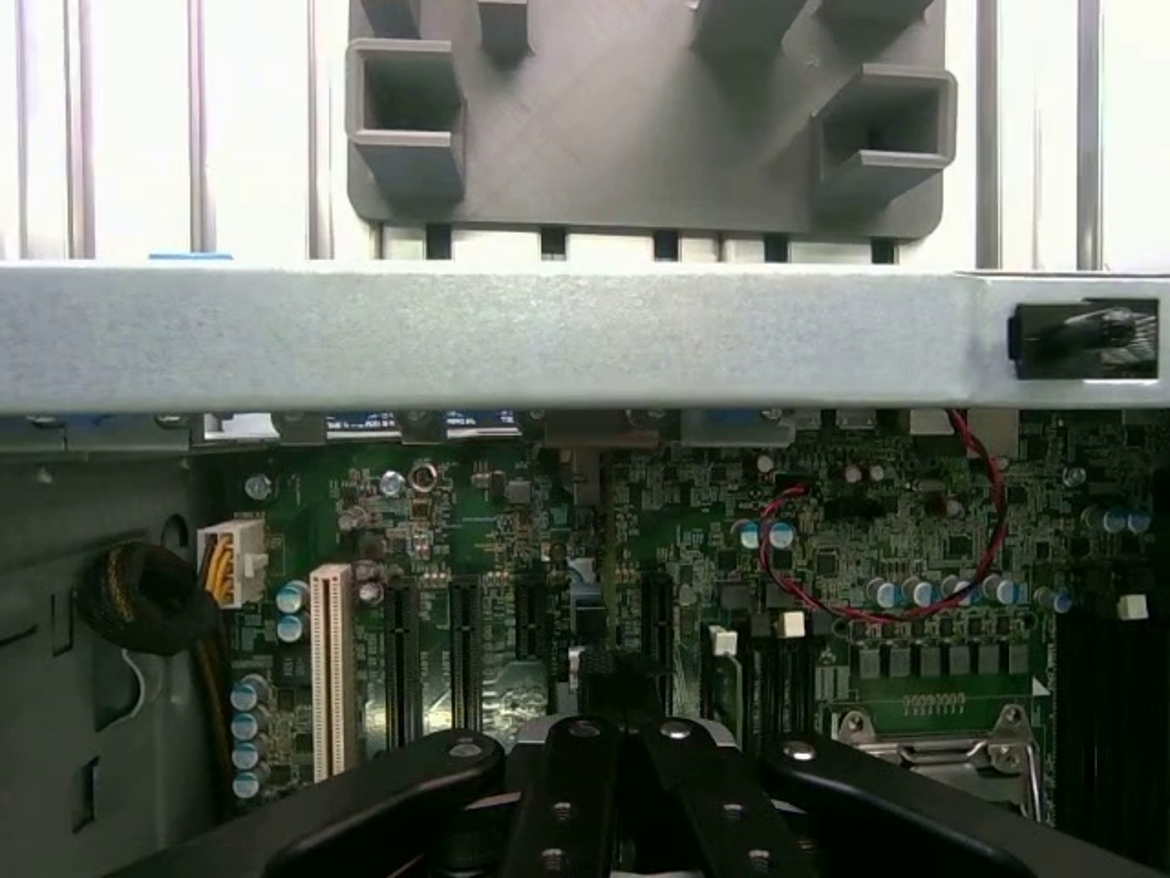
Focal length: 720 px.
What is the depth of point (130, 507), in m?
0.186
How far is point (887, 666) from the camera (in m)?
0.240
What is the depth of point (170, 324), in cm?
7.9
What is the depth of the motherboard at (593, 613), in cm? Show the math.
Physical span ≈ 27.5 cm
Edge pixels: (233, 610), (1061, 617)
Apparent span = √((1061 − 233)² + (617 − 610)²) = 828 px
Depth = focal length × physical span ÷ apparent span = 720 × 27.5 ÷ 828 = 23.9 cm
